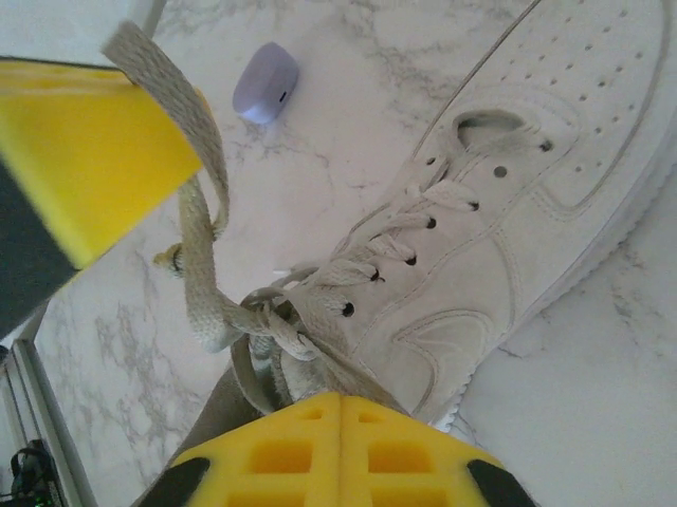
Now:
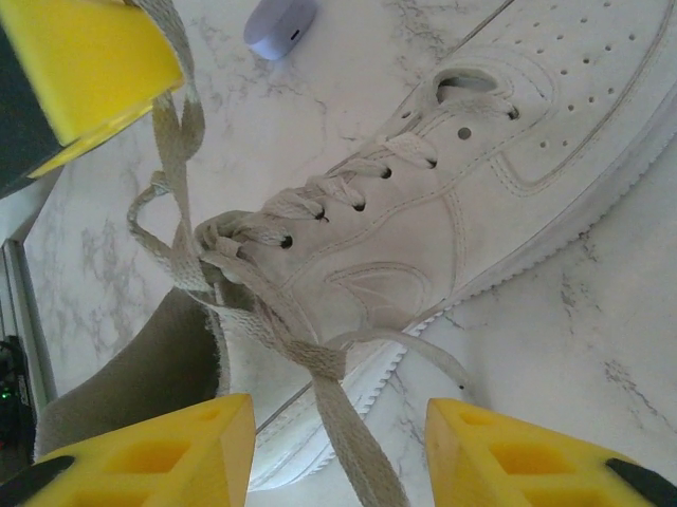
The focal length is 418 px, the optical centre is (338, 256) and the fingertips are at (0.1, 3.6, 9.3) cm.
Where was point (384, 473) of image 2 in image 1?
out of view
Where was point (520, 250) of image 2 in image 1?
[570, 271]
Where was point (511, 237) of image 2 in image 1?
[561, 261]
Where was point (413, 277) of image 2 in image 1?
[475, 319]
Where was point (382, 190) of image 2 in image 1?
[430, 240]
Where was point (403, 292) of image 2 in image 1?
[468, 336]
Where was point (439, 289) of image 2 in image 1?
[500, 326]
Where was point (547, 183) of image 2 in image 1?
[588, 204]
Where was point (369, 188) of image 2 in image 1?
[417, 240]
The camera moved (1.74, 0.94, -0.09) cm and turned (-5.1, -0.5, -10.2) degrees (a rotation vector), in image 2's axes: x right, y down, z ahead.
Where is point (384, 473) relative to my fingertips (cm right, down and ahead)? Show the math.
In image 1: out of view, so can't triangulate
Depth by eye ≈ 9.7 cm
Right of the camera = (x - centre x) · depth / focal length = (384 - 338) · 9.7 / 418 = 1.1 cm
Down from the camera = (y - centre y) · depth / focal length = (473 - 256) · 9.7 / 418 = 5.0 cm
From the fingertips = (right, down, depth) - fingertips = (1.1, 5.0, 9.7) - (0.1, 3.6, 9.3) = (1.0, 1.4, 0.4) cm
Between the fingers? maybe
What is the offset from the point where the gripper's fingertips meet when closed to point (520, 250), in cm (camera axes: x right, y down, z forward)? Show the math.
In image 1: (570, 271)
Lens distortion: small
Corrected for the turn = (570, 271) rotated by (5.1, 0.5, 10.2) degrees = (571, 275)
Parallax in x = 571 - 520 = 51 px
Pixels from centre = 571 - 338 = 233 px
Depth = (focal length · move right - pixels from centre · move ahead) / parallax = (418 · 1.74 - 233 · (-0.09)) / 51 = (727.32 - (-20.97)) / 51 = 748.29 / 51 = 14.7 cm
Right of the camera = (x - centre x) · depth / focal length = (520 - 338) · 14.7 / 418 = 6.4 cm
Down from the camera = (y - centre y) · depth / focal length = (250 - 256) · 14.7 / 418 = -0.2 cm
From the fingertips = (right, down, depth) - fingertips = (6.4, -0.2, 14.7) - (0.1, 3.6, 9.3) = (6.3, -3.8, 5.4) cm
Between the fingers? no
